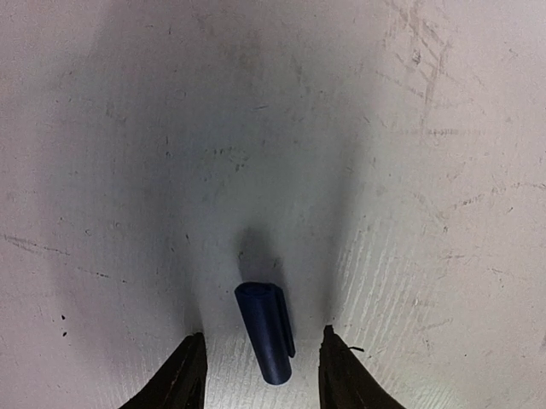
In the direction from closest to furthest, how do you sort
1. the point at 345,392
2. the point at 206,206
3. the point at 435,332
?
1. the point at 345,392
2. the point at 206,206
3. the point at 435,332

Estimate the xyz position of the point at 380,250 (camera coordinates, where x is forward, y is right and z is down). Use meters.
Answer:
(0.098, 0.042, 0.019)

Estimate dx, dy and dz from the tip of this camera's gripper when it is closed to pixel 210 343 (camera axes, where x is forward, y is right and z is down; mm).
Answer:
(4, -21, 2)

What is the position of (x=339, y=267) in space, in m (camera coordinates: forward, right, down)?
(0.097, 0.026, 0.024)

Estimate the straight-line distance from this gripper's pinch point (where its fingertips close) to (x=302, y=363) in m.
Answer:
0.023

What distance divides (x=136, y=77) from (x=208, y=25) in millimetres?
27

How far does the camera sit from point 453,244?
0.336 ft

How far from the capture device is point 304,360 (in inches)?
4.09

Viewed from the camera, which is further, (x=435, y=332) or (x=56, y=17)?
(x=435, y=332)

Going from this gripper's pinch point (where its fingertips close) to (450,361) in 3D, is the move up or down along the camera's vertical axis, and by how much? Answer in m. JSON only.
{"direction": "down", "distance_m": 0.036}

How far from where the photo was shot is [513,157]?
0.326ft

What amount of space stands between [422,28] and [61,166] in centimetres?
13.7

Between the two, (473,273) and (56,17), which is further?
(473,273)

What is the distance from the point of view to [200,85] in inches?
3.19

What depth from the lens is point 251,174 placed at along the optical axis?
8.8cm

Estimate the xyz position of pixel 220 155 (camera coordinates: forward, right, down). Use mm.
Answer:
(86, -14, -13)

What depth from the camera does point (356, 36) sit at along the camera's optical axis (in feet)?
0.272

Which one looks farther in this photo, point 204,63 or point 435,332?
point 435,332

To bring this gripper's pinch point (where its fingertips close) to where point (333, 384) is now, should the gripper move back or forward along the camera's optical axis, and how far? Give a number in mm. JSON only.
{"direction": "back", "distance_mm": 17}

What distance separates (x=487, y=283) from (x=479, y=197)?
0.156 feet

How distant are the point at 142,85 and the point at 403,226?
0.100 meters

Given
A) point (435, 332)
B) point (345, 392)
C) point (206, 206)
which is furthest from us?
point (435, 332)

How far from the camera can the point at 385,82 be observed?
8.7cm

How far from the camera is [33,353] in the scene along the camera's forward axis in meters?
0.091

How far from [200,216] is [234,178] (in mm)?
16

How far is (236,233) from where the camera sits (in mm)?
91

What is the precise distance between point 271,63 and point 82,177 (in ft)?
0.231
